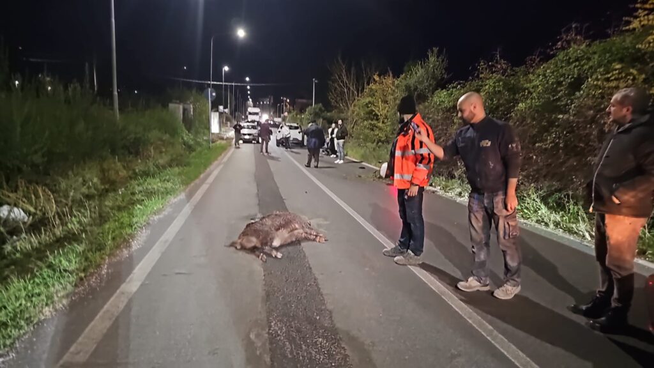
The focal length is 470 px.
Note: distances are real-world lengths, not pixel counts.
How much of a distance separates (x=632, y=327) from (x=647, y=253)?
2488 millimetres

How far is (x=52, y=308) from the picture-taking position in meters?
4.21

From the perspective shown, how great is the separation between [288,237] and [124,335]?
3.14m

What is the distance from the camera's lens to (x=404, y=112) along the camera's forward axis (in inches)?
217

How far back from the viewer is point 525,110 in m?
9.80

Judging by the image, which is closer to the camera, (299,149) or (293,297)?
(293,297)

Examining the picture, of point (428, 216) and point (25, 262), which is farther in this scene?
point (428, 216)

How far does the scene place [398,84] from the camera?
19.5m

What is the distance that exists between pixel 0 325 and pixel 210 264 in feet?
7.21

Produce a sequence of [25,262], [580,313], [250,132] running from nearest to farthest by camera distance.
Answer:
1. [580,313]
2. [25,262]
3. [250,132]

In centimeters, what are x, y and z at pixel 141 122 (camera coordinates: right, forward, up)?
(-704, 1791, 234)

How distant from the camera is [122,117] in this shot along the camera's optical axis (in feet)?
54.5

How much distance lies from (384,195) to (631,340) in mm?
7647

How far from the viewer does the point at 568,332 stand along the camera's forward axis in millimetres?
3912

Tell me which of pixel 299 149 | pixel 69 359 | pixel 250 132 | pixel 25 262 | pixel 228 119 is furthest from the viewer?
pixel 228 119

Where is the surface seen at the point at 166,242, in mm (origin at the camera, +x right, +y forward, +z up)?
(-2233, 6562, -812)

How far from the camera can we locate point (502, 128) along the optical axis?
4.45m

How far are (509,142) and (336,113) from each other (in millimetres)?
32340

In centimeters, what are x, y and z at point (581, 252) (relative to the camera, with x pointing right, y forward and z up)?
(343, 637, -92)

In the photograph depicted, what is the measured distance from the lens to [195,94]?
34.0 meters

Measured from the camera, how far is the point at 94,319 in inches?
157

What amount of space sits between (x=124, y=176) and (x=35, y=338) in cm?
916

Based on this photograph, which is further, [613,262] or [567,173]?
[567,173]
